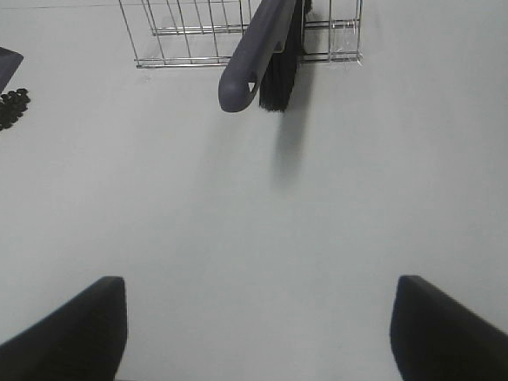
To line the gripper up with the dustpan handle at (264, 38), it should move 1.0 centimeters to the right and 6.3 centimeters up.
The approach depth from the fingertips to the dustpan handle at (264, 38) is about 28.4 centimeters.
